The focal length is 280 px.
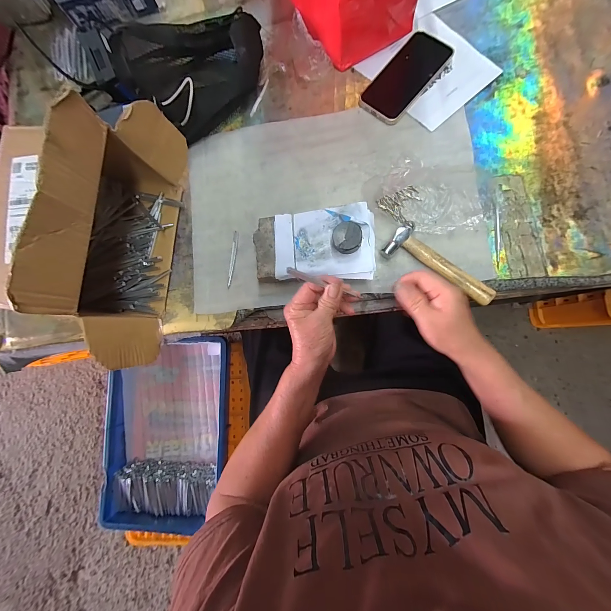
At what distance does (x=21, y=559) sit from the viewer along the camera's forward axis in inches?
35.07

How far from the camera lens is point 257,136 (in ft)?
1.483

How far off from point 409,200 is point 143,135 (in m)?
0.370

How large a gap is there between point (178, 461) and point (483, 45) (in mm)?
992

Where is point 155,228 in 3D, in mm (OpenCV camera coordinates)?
(-241, -124, 446)

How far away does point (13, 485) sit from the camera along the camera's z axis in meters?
0.931

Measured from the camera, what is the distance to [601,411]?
79.3 cm

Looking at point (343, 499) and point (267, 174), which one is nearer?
point (343, 499)

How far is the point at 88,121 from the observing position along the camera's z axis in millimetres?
286

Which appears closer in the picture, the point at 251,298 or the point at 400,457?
the point at 400,457

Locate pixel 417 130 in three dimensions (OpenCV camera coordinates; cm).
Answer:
(16.9, -26.4, 41.9)

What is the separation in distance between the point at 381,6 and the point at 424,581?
2.059 feet

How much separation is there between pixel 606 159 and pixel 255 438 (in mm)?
603

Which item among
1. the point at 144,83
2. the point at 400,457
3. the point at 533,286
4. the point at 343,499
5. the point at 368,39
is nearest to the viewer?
the point at 343,499

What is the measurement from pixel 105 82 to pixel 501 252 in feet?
2.074

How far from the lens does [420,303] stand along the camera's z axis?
30.3 cm

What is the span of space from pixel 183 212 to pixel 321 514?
45.1cm

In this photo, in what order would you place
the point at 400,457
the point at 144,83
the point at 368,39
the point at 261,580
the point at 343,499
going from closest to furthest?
the point at 261,580
the point at 343,499
the point at 400,457
the point at 368,39
the point at 144,83

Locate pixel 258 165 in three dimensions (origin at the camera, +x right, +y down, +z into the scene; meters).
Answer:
(-0.076, -0.228, 0.448)

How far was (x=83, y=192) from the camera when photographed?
0.944ft

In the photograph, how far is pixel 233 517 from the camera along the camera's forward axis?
10.91 inches

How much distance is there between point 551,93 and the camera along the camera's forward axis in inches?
15.79

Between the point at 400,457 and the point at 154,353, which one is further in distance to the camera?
the point at 154,353
